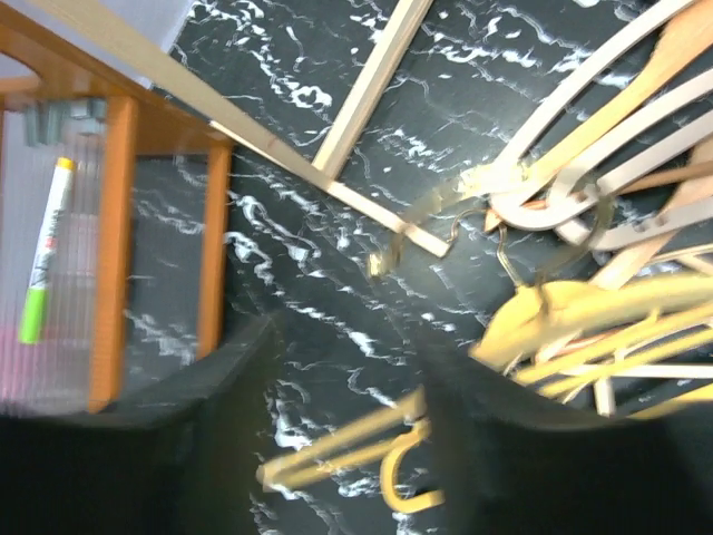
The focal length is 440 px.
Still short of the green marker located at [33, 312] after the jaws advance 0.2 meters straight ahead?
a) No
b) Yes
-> a
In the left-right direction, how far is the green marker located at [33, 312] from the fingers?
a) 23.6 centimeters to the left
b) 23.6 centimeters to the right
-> a
